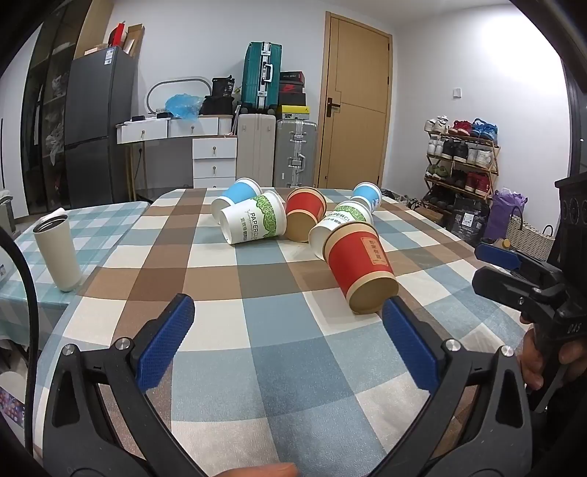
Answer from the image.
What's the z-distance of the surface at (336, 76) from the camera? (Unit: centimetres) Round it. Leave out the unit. 224
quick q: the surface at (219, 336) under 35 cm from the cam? Yep
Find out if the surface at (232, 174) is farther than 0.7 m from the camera Yep
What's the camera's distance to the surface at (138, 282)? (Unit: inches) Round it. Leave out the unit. 9
